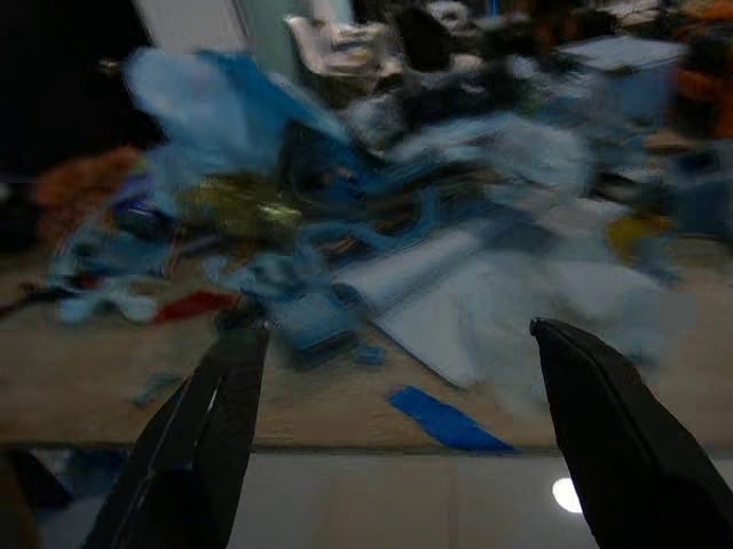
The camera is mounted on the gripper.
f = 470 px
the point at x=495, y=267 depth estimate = 0.328 m
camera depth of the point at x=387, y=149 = 0.422 m
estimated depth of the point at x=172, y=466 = 0.066 m
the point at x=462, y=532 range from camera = 0.851 m
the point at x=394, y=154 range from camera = 0.415 m
